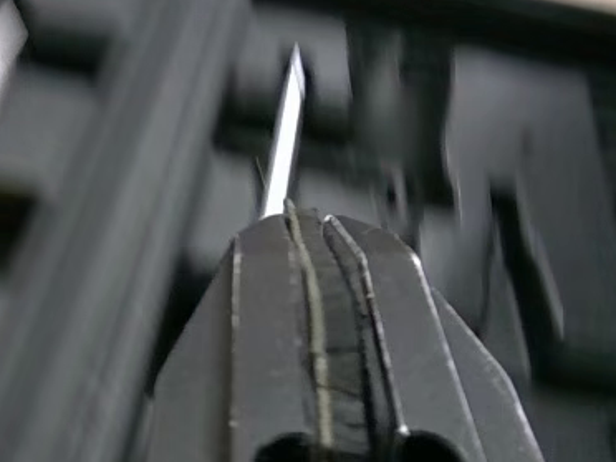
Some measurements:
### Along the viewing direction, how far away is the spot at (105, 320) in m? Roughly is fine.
Around 0.11 m

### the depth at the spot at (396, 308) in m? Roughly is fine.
Around 0.07 m

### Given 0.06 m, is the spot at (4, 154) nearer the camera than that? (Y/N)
N

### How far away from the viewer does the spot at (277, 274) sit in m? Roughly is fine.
Around 0.07 m

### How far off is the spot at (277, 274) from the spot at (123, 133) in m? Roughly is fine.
Around 0.09 m

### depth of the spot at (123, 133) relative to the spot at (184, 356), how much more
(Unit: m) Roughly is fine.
Around 0.08 m

